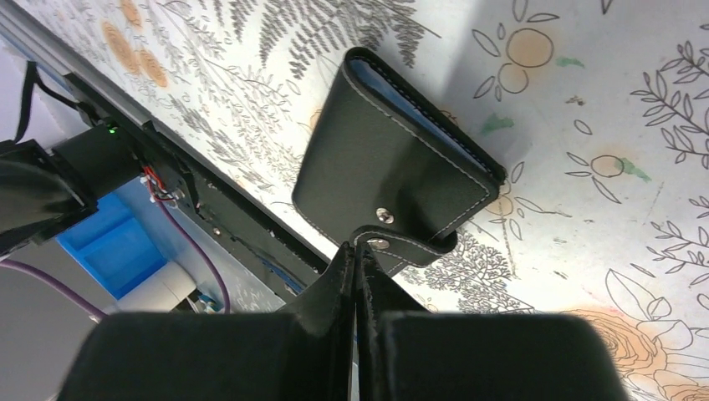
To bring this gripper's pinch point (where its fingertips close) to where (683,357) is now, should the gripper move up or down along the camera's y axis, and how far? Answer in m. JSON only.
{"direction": "down", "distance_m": 0.039}

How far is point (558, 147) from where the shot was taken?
11.5 cm

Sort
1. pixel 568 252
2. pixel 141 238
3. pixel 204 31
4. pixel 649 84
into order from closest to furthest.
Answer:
pixel 649 84, pixel 568 252, pixel 204 31, pixel 141 238

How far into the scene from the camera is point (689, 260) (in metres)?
0.111

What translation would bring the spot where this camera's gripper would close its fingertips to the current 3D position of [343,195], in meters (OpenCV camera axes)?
(-0.006, -0.023, 0.026)

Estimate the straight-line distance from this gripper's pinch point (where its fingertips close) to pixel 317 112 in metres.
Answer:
0.072

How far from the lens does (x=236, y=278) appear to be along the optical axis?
0.486 meters

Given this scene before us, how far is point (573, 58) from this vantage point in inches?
3.85

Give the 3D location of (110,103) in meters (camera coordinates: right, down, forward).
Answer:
(-0.251, -0.103, 0.364)

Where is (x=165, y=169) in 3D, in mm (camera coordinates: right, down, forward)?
(-192, -35, 358)

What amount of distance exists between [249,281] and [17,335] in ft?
2.002

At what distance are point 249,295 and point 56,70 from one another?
1.169ft

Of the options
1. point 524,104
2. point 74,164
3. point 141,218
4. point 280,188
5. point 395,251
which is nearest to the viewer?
point 524,104

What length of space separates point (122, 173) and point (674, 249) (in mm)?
429

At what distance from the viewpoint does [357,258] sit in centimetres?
12.5

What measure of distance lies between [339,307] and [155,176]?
14.97 inches

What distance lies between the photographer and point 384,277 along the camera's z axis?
104 mm

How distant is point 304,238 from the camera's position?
28.2 cm

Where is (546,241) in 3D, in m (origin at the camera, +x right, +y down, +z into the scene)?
(0.073, 0.014, 0.140)

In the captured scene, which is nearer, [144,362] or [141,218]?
[144,362]

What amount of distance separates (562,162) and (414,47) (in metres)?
0.063

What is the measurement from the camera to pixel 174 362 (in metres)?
0.031

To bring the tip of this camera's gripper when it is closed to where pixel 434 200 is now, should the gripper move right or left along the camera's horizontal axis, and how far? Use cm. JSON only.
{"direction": "right", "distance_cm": 3.1}

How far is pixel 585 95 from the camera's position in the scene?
0.101m

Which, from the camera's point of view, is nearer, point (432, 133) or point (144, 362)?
point (144, 362)

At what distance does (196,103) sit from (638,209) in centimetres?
25.6

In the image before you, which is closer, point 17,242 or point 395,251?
point 395,251
